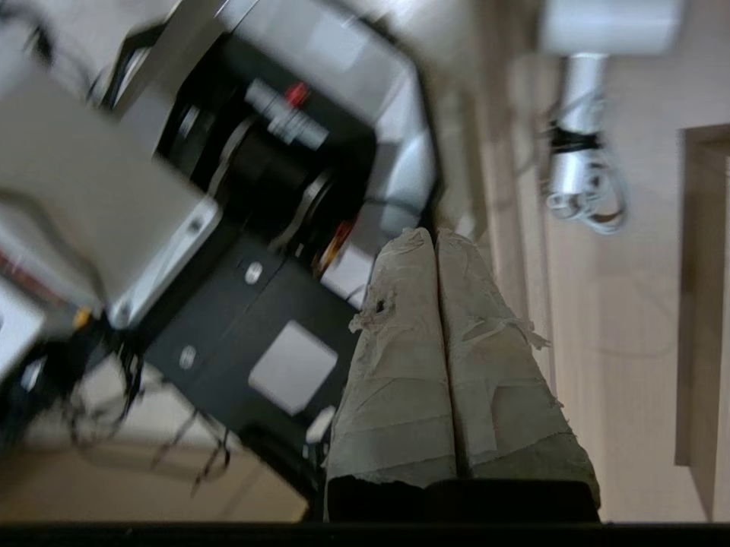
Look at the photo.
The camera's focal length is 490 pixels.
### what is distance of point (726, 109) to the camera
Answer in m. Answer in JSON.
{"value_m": 0.499}

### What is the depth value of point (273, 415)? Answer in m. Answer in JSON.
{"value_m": 0.439}

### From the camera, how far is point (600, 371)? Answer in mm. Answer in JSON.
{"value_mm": 629}

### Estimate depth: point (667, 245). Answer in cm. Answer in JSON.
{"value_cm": 55.5}

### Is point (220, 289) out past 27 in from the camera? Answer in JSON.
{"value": false}

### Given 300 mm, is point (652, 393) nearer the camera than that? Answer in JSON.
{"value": false}

